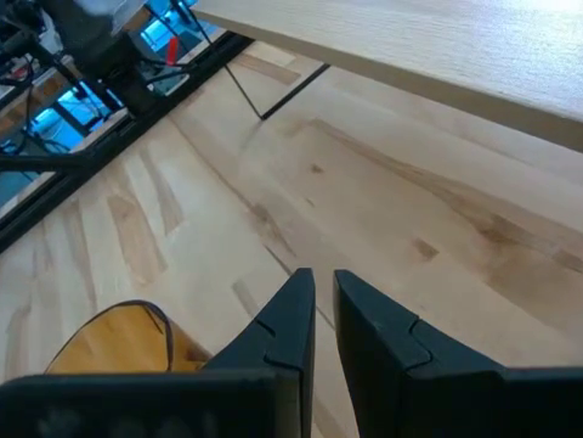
**depth check: the tumbler at pixel (122, 343) vs the shelf plank at pixel (456, 49), which is farther**
The tumbler.

**How far would I have to move to get from the tumbler at pixel (122, 343) to the shelf plank at pixel (456, 49) in a straight line in mm? Roughly is fine.**
About 207 millimeters.

**The spot at pixel (327, 56) is less than 100 millimeters from camera, true?**
No.

**quick q: the spot at pixel (501, 203) under 120 millimeters from the cam?**
No.

**How much distance lies between the spot at pixel (351, 279) and the spot at pixel (501, 203), point to point in mm? Roughly is fine.**
About 211 millimeters.

**what is distance of the spot at pixel (518, 385) to the camera
In mm, please. Roughly is fine.**
About 37 millimeters.

**Tell me the distance between the camera and the spot at pixel (528, 82). In mm, please. Roughly is fine.**
About 119 millimeters.

**distance from camera to the spot at pixel (398, 284) in mm? Roughly is fine.**
About 265 millimeters.

